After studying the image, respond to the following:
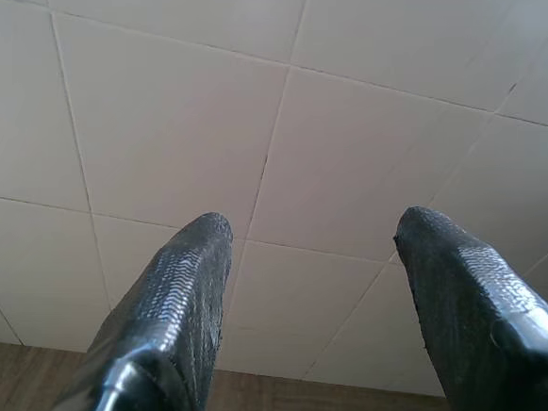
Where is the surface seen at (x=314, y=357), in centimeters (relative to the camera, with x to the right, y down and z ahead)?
(7.5, 28.4, 71.6)

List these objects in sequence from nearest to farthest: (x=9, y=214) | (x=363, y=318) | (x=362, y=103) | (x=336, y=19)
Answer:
(x=336, y=19) → (x=362, y=103) → (x=9, y=214) → (x=363, y=318)

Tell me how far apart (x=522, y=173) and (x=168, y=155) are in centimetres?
35.5

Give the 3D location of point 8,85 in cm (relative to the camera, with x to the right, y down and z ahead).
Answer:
(-23.9, -10.8, 34.3)

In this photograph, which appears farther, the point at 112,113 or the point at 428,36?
the point at 112,113

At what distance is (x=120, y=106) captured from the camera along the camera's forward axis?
1.147ft

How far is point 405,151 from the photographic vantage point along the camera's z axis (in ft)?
1.187

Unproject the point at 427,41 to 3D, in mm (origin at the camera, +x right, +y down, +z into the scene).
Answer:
(118, -126, 286)

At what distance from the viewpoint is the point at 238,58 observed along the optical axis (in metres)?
0.307

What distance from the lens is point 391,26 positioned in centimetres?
28.0

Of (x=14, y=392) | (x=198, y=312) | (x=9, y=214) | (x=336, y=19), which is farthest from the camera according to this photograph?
(x=14, y=392)

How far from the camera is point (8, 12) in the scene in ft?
0.970

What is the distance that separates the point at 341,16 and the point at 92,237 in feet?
1.317

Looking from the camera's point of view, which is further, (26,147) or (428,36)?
(26,147)

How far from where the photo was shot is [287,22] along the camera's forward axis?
0.930 feet

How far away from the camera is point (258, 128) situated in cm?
35.5

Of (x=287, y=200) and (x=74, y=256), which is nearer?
(x=287, y=200)

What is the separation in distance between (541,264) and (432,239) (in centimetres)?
50.0

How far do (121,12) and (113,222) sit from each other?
263mm

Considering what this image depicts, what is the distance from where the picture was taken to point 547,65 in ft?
0.961

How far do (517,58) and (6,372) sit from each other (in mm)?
910

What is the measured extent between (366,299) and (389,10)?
39.9cm

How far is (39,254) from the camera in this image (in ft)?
1.755
